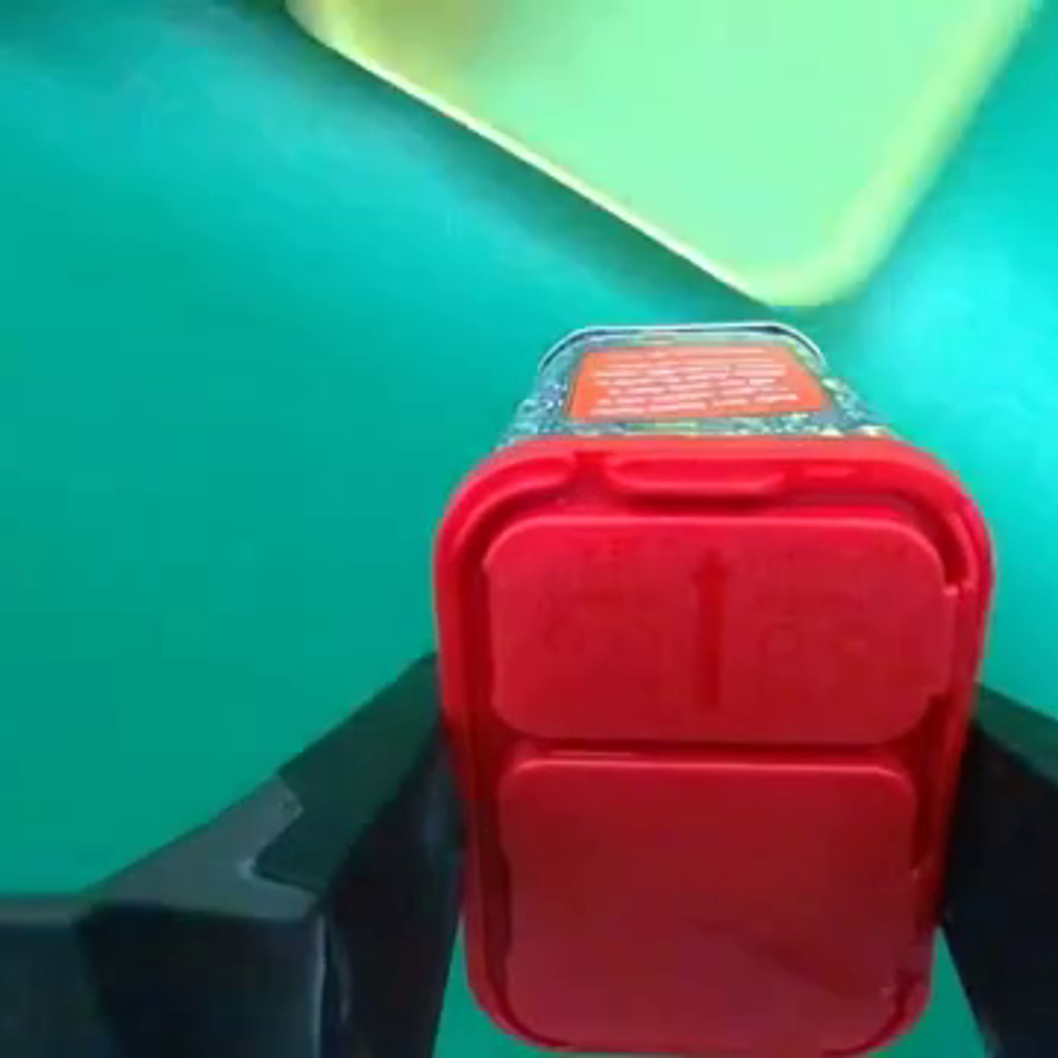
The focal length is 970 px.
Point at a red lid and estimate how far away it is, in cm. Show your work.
Pixel: (712, 592)
Edges: (455, 742), (960, 747)
Apparent span = √((960 - 455)² + (747 - 742)²) = 505 px
Real span ≈ 4.4 cm
Depth = focal length × real span / apparent span = 970 × 4.4 / 505 = 8.5 cm
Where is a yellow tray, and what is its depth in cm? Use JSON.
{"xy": [750, 119], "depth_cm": 22.9}
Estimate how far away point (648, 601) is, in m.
0.08
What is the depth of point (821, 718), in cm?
8.0
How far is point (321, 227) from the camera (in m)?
0.26
